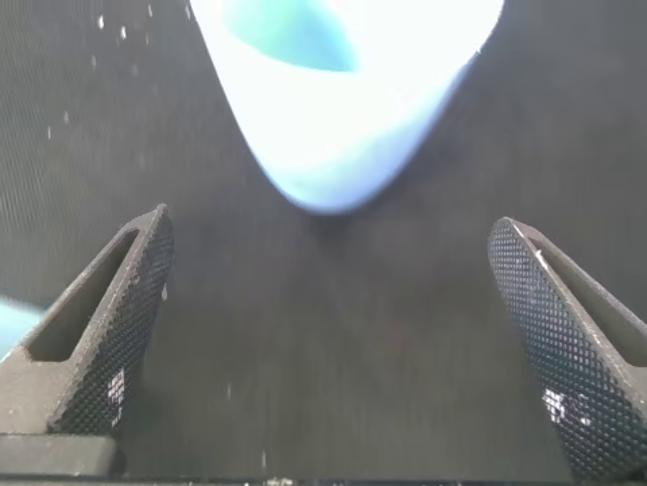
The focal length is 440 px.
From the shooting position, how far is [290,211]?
0.644 ft

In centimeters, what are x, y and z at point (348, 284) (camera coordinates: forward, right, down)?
(18.6, 1.0, 1.7)

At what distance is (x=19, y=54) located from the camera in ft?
0.718

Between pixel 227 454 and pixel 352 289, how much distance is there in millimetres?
81

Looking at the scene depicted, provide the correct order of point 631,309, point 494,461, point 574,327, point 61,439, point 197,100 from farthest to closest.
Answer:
1. point 197,100
2. point 631,309
3. point 494,461
4. point 574,327
5. point 61,439

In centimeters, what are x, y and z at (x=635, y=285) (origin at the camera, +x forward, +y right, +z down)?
(19.0, 13.2, 1.8)

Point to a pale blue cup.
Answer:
[337, 95]

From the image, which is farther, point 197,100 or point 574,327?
point 197,100

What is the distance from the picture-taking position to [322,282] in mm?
186

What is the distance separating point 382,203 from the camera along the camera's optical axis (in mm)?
199

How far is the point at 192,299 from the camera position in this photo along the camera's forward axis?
182 millimetres

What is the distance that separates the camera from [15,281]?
7.11 inches

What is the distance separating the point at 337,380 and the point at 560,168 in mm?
141

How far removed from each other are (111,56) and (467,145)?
18.5 centimetres

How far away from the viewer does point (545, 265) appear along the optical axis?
0.343 feet

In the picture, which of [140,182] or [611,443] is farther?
[140,182]

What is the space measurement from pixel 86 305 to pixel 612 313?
0.369 feet

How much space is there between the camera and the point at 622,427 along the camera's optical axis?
7.8 cm
